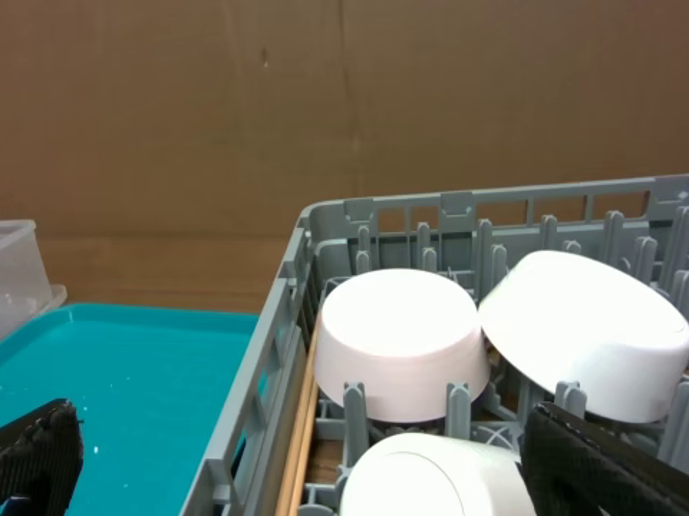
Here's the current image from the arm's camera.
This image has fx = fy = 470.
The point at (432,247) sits 47.8 cm from the camera.
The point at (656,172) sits 53.3 cm from the camera.
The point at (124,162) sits 66.6 cm from the camera.
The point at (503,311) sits 28.9 cm from the camera.
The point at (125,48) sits 58.9 cm from the camera.
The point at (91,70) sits 61.3 cm from the camera.
